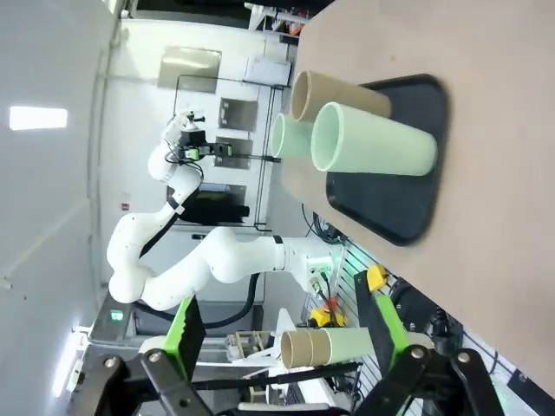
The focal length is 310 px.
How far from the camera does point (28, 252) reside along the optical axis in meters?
2.02

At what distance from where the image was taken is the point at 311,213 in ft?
3.54

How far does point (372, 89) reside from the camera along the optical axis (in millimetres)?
544

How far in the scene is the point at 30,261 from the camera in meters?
2.07

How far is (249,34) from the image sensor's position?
12.648 feet

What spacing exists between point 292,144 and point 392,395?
0.53 m

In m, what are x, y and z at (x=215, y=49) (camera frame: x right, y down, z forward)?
(-0.872, -2.243, 3.801)

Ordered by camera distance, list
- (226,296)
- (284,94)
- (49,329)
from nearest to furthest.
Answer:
(49,329), (284,94), (226,296)

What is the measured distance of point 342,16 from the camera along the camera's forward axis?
26.64 inches

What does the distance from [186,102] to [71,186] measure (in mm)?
1838

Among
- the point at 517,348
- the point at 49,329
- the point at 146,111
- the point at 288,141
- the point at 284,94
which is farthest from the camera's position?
the point at 284,94

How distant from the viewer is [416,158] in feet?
1.27

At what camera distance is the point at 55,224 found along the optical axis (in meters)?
2.60

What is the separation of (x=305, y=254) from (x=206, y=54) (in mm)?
3801

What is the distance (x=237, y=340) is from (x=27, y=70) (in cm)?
330.0

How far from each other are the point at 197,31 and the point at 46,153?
2.61m

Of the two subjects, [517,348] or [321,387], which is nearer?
[517,348]

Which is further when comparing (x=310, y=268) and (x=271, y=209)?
(x=271, y=209)

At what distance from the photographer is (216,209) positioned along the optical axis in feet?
13.37

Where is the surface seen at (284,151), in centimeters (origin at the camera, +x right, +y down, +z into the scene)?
(0.9, -12.0, 58.3)

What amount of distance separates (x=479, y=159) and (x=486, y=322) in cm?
19.3

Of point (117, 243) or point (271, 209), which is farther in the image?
point (271, 209)

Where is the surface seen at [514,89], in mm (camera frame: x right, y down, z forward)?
(264, -141, 262)
